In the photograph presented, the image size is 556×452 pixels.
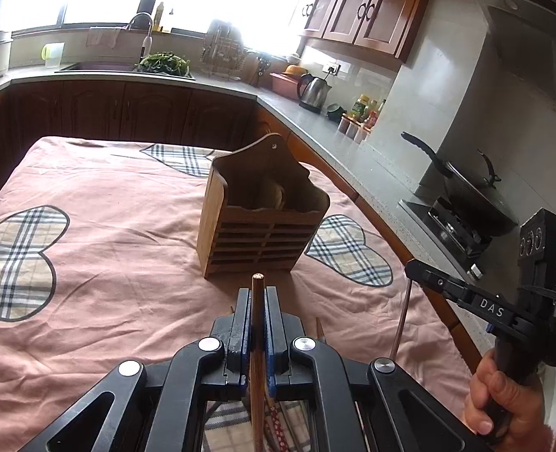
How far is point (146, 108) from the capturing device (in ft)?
3.716

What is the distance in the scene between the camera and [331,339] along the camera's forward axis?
0.325 metres

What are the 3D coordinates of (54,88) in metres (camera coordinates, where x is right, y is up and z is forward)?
(-1.098, 0.712, 0.793)

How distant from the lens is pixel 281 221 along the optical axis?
322 millimetres

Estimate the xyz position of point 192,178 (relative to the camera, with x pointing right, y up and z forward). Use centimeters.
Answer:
(-17.6, 9.9, 51.0)

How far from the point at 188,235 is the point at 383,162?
893 mm

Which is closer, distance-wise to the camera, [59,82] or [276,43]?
[59,82]

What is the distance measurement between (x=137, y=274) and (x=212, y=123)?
1.251m

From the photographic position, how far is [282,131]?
1.104 metres

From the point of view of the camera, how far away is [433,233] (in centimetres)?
62.1

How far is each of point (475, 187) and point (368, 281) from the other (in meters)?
0.443

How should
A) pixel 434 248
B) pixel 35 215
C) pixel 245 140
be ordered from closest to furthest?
1. pixel 35 215
2. pixel 434 248
3. pixel 245 140

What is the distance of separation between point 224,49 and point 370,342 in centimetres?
174.5

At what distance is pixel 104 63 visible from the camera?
1.151 meters

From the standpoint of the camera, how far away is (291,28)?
1.511 metres

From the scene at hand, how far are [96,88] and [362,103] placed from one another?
4.727 feet

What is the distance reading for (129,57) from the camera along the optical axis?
4.105 feet

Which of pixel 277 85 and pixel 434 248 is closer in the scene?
pixel 434 248

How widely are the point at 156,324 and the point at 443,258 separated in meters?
0.617

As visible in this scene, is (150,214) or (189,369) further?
(150,214)

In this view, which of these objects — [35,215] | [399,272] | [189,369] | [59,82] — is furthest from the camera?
[59,82]

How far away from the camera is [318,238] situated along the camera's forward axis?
0.507 meters

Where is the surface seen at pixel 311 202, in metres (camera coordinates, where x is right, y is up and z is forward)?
(0.047, 0.032, 0.358)
